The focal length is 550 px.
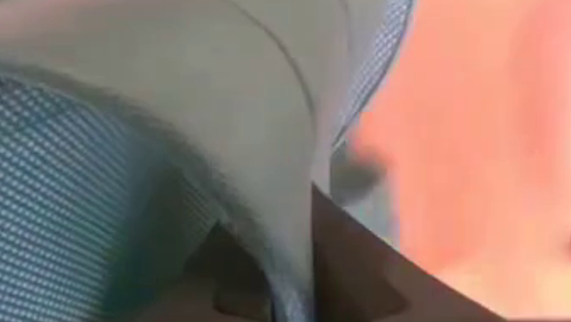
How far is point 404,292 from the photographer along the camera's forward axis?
65 millimetres

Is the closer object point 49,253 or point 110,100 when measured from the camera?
point 110,100

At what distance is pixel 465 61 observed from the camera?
0.377 m

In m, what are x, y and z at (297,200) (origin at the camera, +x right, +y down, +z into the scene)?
(0.002, 0.006, 0.084)

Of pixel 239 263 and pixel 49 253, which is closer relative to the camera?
pixel 239 263

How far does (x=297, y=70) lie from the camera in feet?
0.317

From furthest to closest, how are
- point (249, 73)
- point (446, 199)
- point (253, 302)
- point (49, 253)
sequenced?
point (446, 199), point (49, 253), point (249, 73), point (253, 302)

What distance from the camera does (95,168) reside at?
0.346 ft

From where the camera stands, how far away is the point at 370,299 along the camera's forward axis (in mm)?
63

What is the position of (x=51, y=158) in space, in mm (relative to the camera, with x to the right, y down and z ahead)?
(-42, 0, 97)

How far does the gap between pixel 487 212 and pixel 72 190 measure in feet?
1.100

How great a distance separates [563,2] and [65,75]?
0.430m

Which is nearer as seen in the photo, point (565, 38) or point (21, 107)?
point (21, 107)

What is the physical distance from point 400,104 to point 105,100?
30.2 cm

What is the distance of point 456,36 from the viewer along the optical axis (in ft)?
1.227

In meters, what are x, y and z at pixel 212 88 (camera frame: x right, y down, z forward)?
(-0.011, -0.011, 0.079)

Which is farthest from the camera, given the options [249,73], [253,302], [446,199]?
[446,199]

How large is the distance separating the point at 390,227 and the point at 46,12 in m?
0.299

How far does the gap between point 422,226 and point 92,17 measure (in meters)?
0.314

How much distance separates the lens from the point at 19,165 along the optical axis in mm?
93

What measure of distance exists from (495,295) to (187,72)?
1.198ft

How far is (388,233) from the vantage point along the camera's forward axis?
353 millimetres

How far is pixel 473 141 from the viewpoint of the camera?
38.2 centimetres
